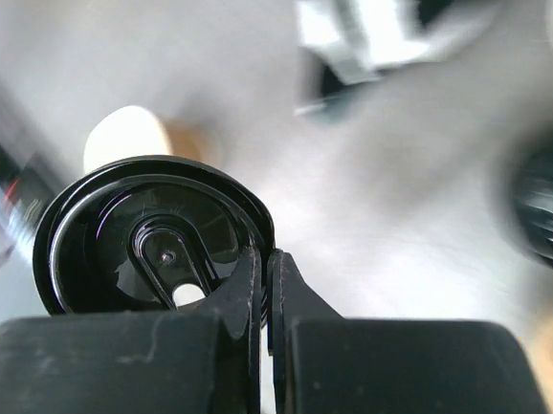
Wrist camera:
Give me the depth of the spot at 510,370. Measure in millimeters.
around 32 millimeters
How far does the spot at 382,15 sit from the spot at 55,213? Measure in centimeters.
around 22.5 centimeters
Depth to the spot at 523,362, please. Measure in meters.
around 0.033 meters
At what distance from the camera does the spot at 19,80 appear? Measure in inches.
around 20.8 inches
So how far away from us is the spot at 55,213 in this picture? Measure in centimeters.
around 13.3 centimeters
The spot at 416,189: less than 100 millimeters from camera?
no
